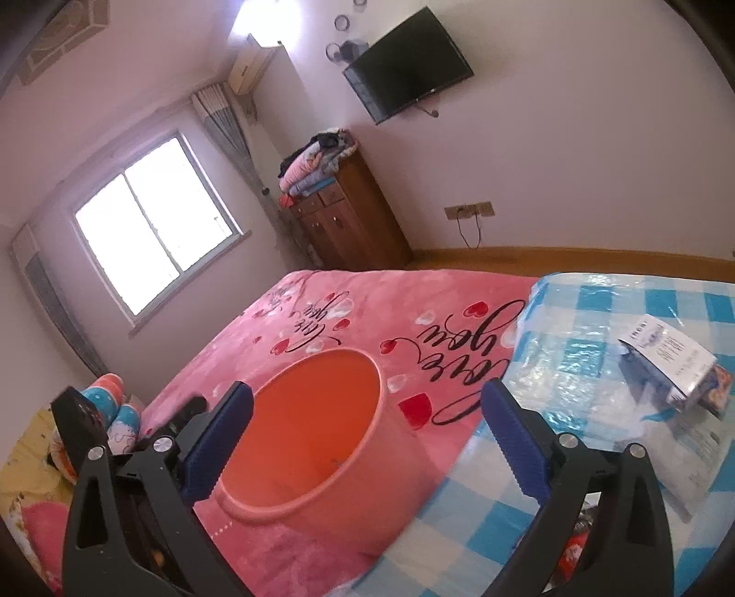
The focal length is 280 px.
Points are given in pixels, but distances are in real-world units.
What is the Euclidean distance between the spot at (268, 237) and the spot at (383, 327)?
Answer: Close to 226.8 centimeters.
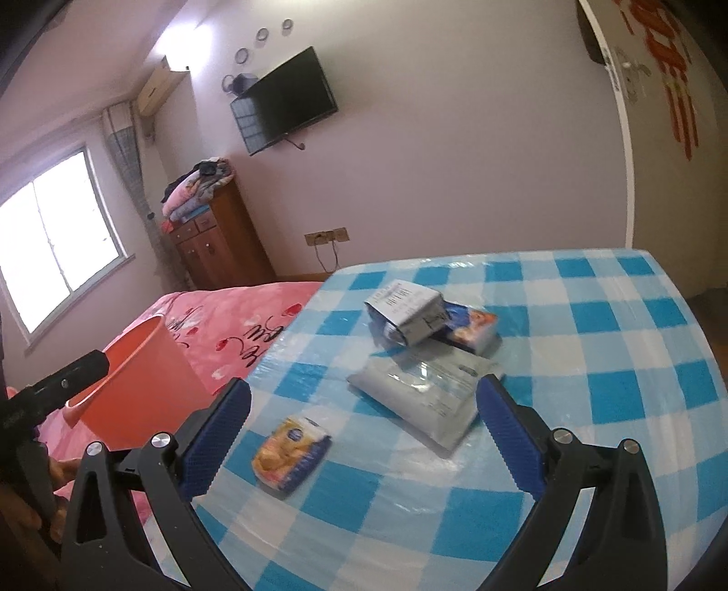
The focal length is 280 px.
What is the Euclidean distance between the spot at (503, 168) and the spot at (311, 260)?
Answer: Close to 141.9 centimeters.
